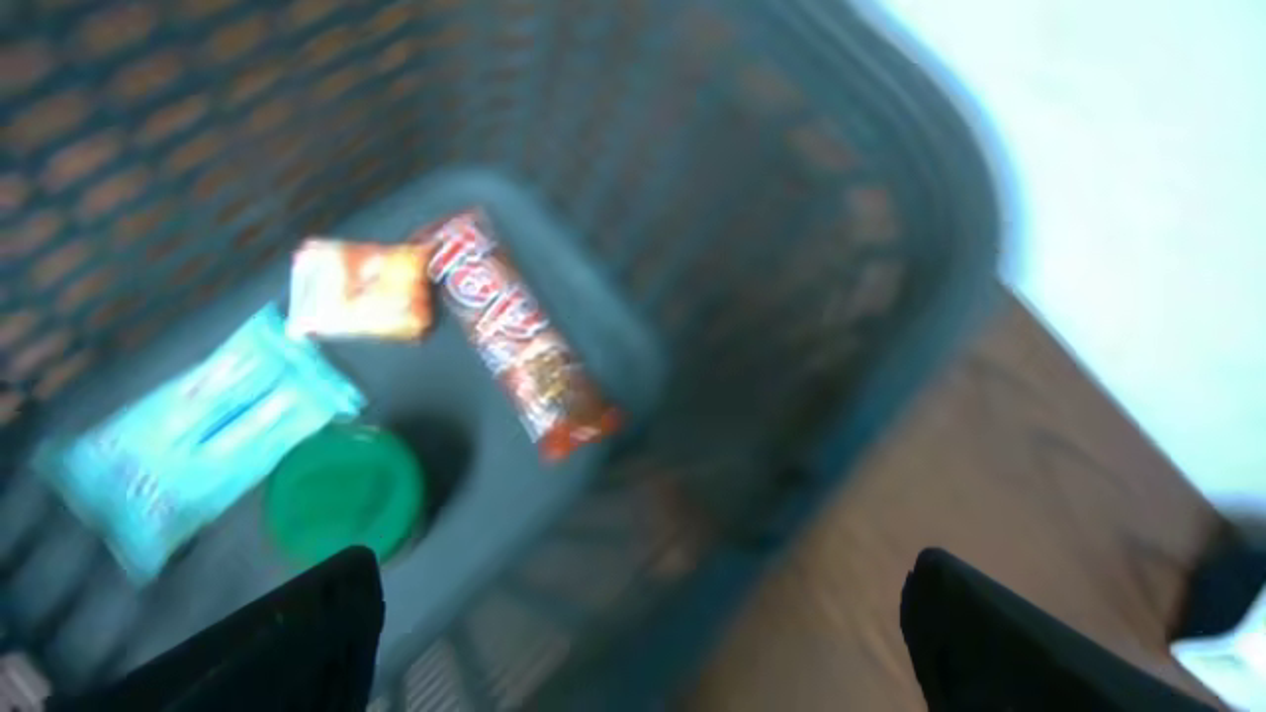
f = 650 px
Operator: Could you tell me whether the small orange packet seen at (357, 291) would fit into a gap 3.1 cm wide? (Y/N)
Robot: N
Operator: The pale blue pack seen at (194, 440) is how far from the camera in cm? Roughly is fine.
Robot: 33 cm
Operator: What's the distance from my viewpoint to the red-orange snack bar seen at (519, 331) in cm? Roughly is fine.
Robot: 41 cm
Operator: Seen from the camera, which is farther off, the green round lid seen at (349, 493) or the small orange packet seen at (357, 291)?
Robot: the small orange packet
